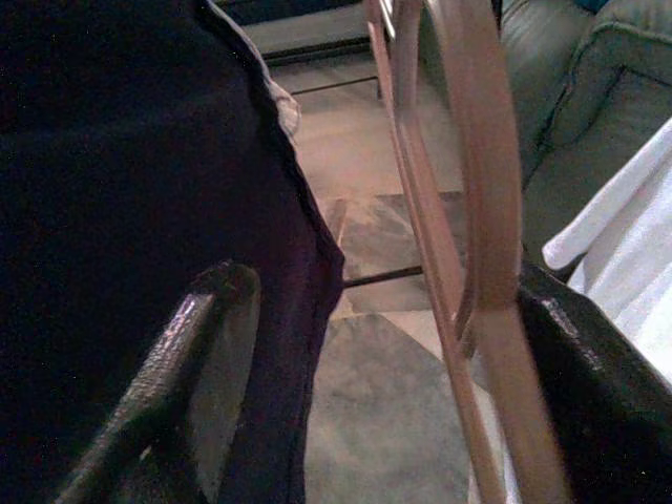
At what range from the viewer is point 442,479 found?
69.9cm

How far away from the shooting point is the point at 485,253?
0.236 ft

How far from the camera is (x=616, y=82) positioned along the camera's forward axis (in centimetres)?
54.5

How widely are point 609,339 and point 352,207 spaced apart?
3.117 feet

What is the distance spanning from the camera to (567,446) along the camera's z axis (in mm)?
67

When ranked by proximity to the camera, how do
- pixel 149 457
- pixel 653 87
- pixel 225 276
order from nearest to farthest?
pixel 149 457 → pixel 225 276 → pixel 653 87

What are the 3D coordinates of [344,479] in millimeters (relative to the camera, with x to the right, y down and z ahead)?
(13, 387, 707)

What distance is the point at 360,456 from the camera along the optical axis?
72.5 cm

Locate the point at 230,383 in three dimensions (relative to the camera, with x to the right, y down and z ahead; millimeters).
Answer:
(-20, 26, 79)

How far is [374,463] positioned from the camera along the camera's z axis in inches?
28.26

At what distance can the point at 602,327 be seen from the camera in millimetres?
67

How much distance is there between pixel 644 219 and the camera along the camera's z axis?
1.556 feet

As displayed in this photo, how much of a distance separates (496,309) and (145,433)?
2.31 inches

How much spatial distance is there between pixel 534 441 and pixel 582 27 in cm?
70.2

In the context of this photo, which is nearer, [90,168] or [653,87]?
[90,168]

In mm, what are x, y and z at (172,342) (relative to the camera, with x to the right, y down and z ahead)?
(-26, 15, 67)

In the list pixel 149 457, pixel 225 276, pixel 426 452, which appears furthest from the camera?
pixel 426 452

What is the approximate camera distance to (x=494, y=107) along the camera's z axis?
72 millimetres

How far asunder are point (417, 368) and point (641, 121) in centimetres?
52.4

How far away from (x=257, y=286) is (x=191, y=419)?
36 millimetres

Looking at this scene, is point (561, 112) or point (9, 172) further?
point (561, 112)

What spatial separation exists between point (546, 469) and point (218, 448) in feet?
0.174

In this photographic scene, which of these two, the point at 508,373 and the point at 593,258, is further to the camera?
the point at 593,258
